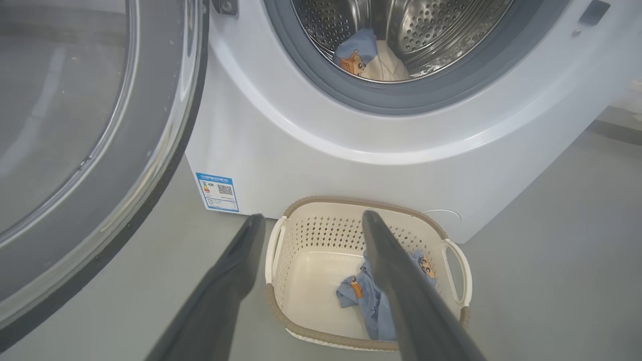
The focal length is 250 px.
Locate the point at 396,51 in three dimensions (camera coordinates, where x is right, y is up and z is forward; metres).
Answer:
(0.176, 0.285, 0.574)

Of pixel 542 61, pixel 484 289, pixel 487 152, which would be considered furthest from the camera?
pixel 484 289

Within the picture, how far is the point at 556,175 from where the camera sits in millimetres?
768

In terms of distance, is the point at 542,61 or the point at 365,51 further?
the point at 365,51

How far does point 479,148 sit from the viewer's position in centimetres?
35.3

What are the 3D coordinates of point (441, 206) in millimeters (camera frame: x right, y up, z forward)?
(220, -59, 456)

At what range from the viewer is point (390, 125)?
14.07 inches

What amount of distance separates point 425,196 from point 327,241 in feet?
0.675

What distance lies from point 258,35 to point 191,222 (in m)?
0.395

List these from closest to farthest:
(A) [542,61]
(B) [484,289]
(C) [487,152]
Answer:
1. (A) [542,61]
2. (C) [487,152]
3. (B) [484,289]

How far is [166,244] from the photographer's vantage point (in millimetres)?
468

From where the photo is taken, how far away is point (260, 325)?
398 mm

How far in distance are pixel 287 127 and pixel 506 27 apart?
289 mm

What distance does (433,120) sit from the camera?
34.6 cm

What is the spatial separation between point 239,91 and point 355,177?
0.218 meters

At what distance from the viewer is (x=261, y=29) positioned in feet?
0.890

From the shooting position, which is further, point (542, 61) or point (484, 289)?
point (484, 289)

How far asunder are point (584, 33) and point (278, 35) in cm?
33.2

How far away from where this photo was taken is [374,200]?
0.453 meters

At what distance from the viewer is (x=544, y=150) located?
347 millimetres

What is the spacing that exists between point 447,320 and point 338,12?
0.588 metres

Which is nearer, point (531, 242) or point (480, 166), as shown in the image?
point (480, 166)

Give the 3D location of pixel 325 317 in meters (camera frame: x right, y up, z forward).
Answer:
(0.008, -0.244, 0.421)
